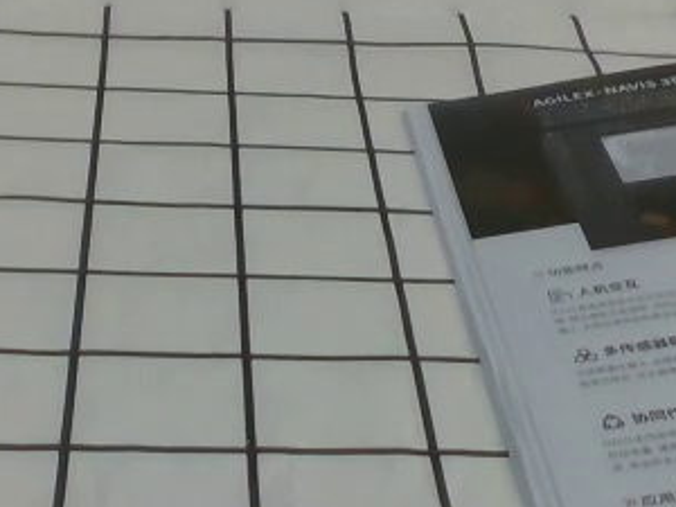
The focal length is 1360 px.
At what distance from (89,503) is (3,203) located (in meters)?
0.15

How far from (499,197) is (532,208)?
1.4cm

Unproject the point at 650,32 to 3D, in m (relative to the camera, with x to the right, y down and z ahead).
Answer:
(0.134, -0.094, 0.608)

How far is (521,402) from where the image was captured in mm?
396

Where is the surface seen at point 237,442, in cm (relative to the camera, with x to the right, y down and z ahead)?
(-2.8, 5.3, 37.7)

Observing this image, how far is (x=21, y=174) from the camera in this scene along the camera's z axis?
480 mm

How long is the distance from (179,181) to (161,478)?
15.0cm

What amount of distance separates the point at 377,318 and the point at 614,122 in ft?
0.46

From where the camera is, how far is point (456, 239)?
18.23 inches

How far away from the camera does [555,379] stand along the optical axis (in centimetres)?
40.2

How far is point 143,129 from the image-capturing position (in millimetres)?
511

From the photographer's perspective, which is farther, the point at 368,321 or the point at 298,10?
the point at 298,10

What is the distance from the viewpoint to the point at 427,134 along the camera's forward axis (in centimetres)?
52.1

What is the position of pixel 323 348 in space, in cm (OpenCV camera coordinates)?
(-0.4, 2.9, 41.4)

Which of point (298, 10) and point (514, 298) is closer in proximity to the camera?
point (514, 298)

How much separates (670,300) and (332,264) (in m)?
0.11

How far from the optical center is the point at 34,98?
0.52m

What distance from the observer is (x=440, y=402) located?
397mm

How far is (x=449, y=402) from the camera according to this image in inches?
15.63

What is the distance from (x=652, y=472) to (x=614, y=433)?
0.057 feet
